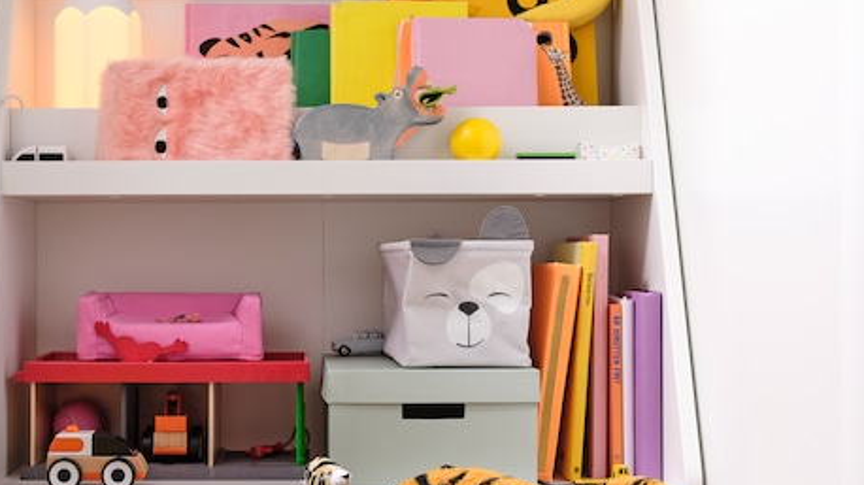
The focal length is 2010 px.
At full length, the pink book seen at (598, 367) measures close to 0.29 metres.
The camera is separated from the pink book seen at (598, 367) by 2.39 metres.
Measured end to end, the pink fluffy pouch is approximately 0.23 metres.
